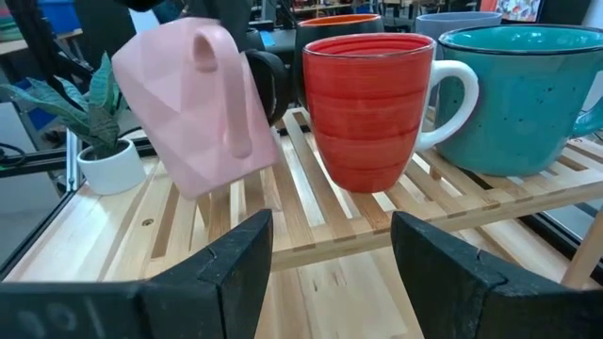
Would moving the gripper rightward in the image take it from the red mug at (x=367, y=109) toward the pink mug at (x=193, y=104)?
No
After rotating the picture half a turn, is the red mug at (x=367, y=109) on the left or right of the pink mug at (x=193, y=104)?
Left
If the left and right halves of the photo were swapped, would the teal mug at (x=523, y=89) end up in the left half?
Yes
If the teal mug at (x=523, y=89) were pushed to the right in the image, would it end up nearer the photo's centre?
No
